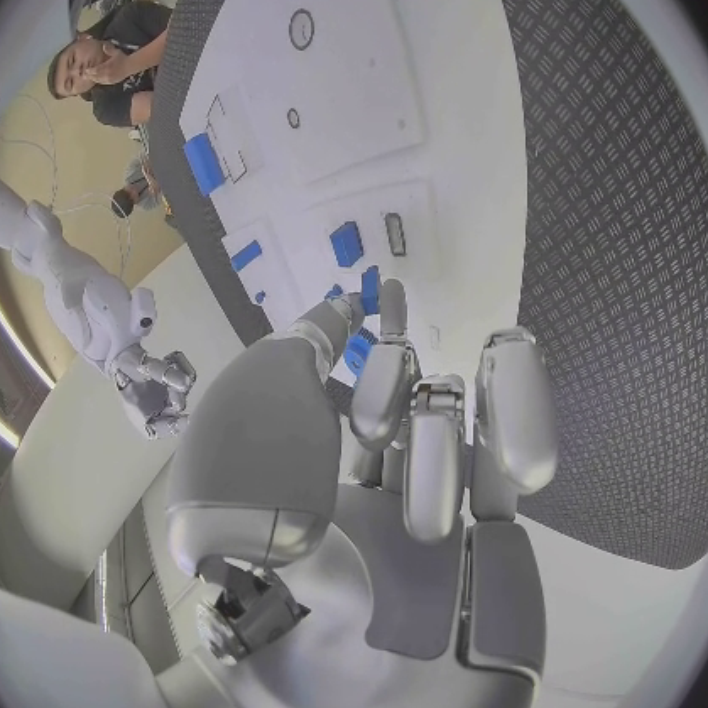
* **sensor-to-spot at pixel (200, 156) distance:** 7.5 inches
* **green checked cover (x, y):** green checked cover not visible
* **camera proximity the spot at pixel (320, 137) vs the spot at pixel (257, 122):** the spot at pixel (320, 137)
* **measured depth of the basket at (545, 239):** not in the image
* **board (x, y):** (379, 100)
